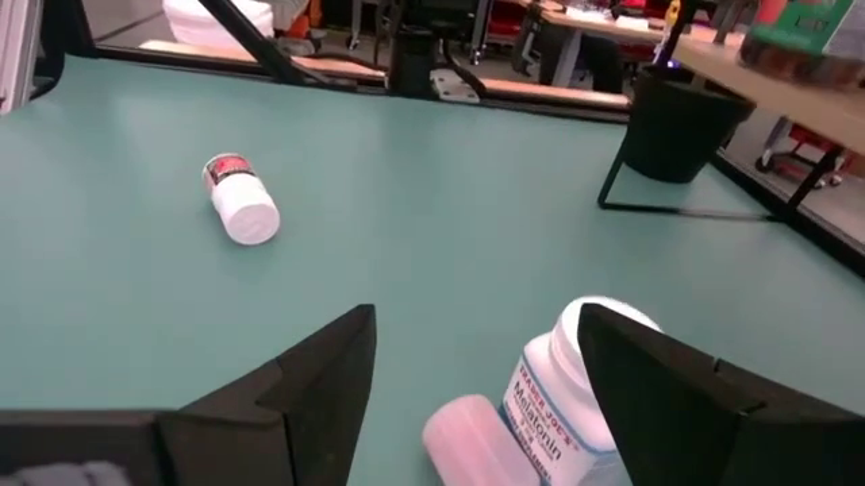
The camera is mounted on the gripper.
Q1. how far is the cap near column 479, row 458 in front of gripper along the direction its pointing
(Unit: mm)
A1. The cap near column 479, row 458 is 30 millimeters ahead.

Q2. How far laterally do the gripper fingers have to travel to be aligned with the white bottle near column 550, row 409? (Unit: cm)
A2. Maybe 3.1 centimeters to the right.

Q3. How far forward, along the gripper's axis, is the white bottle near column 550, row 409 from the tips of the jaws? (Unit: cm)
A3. I'd say 3.1 centimeters.

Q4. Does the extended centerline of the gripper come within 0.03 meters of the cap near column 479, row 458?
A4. no

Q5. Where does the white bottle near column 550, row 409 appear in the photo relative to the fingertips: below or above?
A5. In the photo, the white bottle near column 550, row 409 is below the fingertips.

